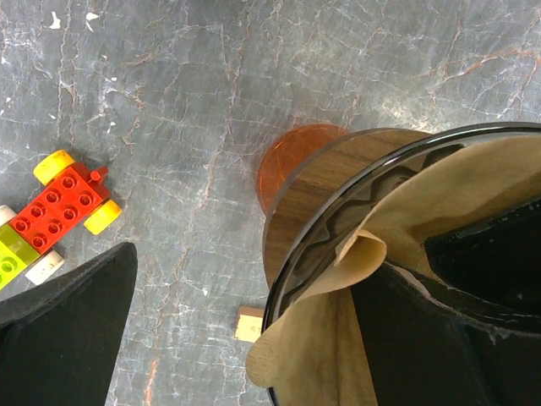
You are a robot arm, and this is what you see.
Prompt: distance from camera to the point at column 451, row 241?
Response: About 12.6 cm.

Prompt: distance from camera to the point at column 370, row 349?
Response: About 12.3 cm.

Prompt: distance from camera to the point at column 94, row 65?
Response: About 24.8 cm.

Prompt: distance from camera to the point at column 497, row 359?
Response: About 6.3 cm.

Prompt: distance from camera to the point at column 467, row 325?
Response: About 7.2 cm.

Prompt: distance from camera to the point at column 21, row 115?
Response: About 25.2 cm.

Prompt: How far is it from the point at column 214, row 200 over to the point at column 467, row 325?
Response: About 22.8 cm.

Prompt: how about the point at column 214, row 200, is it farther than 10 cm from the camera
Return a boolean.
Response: True

